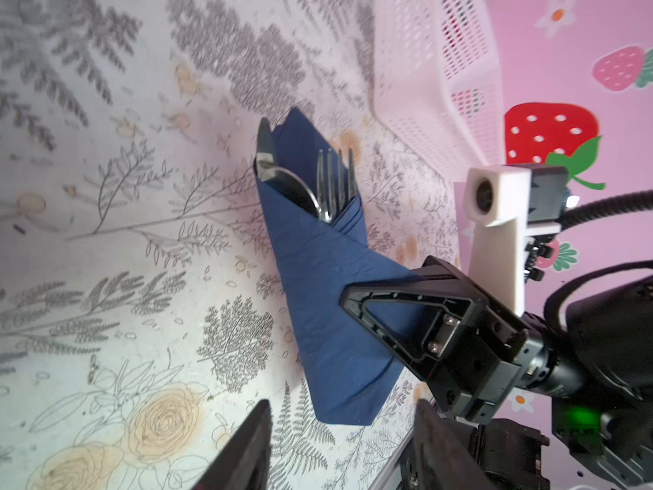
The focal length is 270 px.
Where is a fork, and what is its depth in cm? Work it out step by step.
Pixel: (338, 192)
Edge pixels: (316, 187), (356, 183)
Apparent size = sqrt((356 - 316)**2 + (187 - 183)**2) = 40 px
True size ~ 2.5 cm
Distance from the camera = focal length * true size / apparent size = 270 * 2.5 / 40 = 16.9 cm
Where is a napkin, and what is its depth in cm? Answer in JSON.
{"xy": [324, 256], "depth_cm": 16.5}
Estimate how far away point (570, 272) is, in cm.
55.3
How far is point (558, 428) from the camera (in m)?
0.22
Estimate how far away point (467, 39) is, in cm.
49.2
